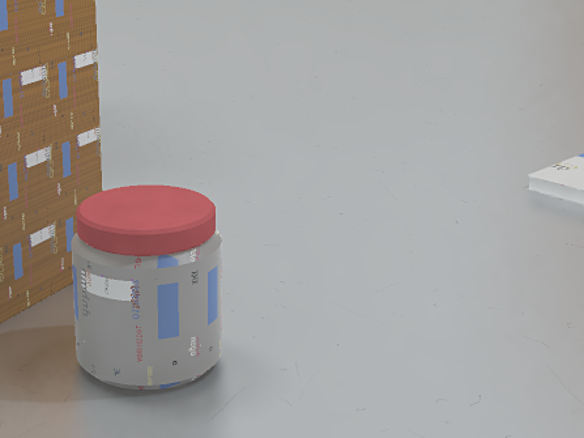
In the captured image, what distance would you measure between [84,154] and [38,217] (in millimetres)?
57

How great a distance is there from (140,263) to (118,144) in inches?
18.99

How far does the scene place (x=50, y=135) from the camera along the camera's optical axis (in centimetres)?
71.6

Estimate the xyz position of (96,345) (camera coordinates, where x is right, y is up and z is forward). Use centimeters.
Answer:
(-10.8, -7.0, 62.8)

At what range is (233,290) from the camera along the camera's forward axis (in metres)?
0.763

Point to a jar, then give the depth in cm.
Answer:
(146, 286), 60.7 cm

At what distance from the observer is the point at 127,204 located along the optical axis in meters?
0.637

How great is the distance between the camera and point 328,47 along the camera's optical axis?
1.493m

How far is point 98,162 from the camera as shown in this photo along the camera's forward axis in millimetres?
768

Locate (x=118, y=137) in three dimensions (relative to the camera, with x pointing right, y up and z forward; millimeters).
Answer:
(-166, 77, 1090)

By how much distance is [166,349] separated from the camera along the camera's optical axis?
0.622 meters

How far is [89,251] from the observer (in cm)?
61.6

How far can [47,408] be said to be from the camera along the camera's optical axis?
613 millimetres
